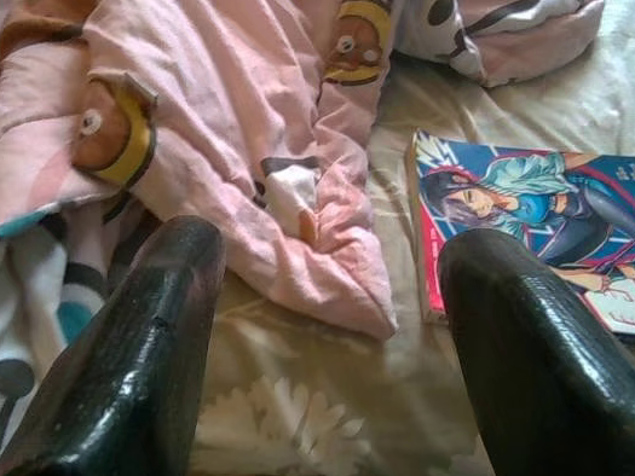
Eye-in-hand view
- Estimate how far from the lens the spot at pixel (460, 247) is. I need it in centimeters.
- 10 cm.
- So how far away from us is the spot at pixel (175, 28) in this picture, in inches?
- 11 in.
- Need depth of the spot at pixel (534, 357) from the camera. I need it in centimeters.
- 7 cm.
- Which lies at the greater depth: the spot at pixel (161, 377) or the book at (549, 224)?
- The book at (549, 224).
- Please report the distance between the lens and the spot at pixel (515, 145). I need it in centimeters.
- 40 cm.
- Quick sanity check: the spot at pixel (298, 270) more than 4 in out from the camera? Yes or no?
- Yes.
